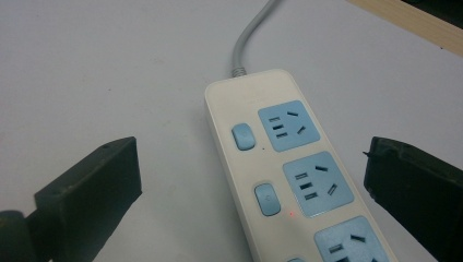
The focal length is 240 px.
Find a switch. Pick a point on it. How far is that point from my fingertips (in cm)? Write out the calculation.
Where the fingertips would meet: at (249, 149), depth ≈ 11.2 cm
Switch: at (266, 199), depth ≈ 13.6 cm
Ahead = object depth - fingertip depth = 13.6 - 11.2 = 2.4 cm
Right of the fingertips ≈ 1.2 cm
Down from the fingertips ≈ 3.1 cm
Distance = √(ahead² + right² + down²) = √(2.4² + 1.2² + 3.1²) = 4.1 cm
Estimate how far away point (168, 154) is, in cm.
17.8
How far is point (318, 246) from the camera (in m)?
0.125
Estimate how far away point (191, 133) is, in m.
0.187
